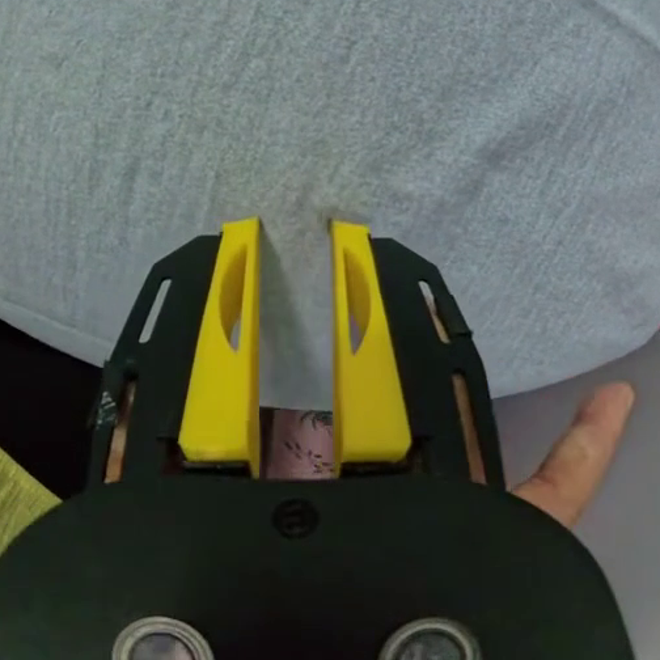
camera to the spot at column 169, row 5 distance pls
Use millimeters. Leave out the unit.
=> 120
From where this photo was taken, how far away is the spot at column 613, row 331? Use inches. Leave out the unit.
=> 9.8
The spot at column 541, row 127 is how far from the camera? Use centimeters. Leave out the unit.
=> 16.1
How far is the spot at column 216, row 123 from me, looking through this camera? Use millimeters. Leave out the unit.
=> 158
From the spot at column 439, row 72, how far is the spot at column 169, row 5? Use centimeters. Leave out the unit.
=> 14.4
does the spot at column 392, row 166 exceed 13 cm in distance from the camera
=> Yep
